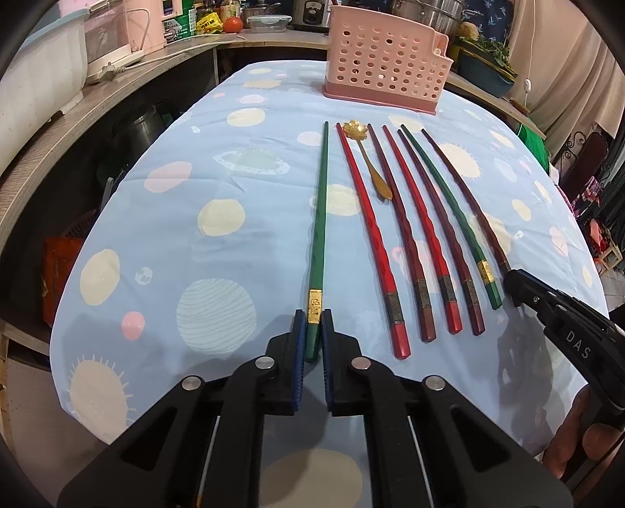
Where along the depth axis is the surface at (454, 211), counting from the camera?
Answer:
~186 mm
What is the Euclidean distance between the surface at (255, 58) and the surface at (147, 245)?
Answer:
~669 mm
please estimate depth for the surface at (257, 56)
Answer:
~504 mm
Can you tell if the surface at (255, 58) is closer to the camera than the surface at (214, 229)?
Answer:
no
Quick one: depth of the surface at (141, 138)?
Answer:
~392 mm
